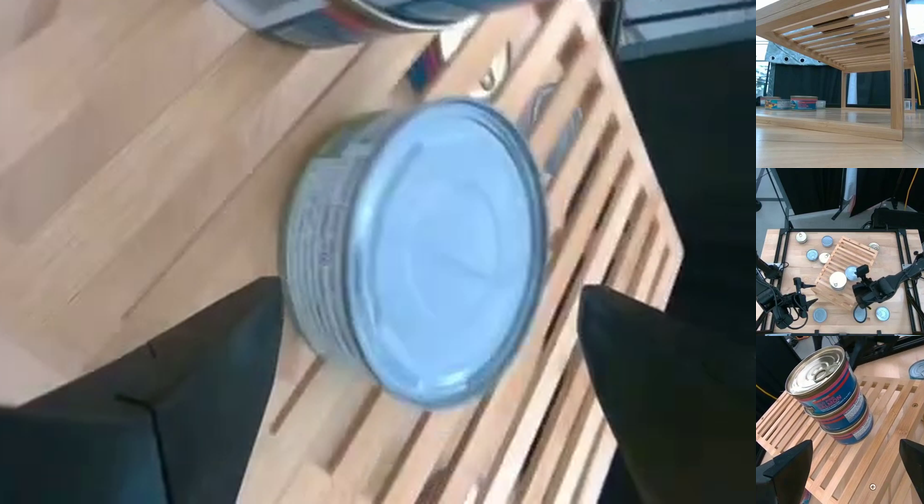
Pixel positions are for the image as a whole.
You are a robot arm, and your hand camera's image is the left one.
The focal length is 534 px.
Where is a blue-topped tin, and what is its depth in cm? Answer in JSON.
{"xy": [424, 247], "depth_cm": 14.1}
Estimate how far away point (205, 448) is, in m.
0.070
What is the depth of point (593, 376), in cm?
10.0
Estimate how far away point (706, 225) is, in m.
1.245
